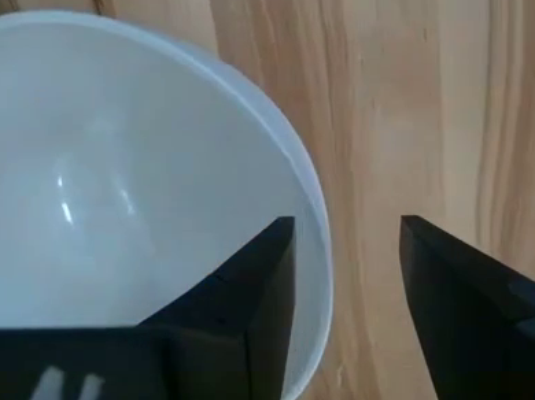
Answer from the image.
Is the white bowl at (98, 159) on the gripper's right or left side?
left
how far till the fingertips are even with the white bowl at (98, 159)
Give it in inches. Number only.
3.1
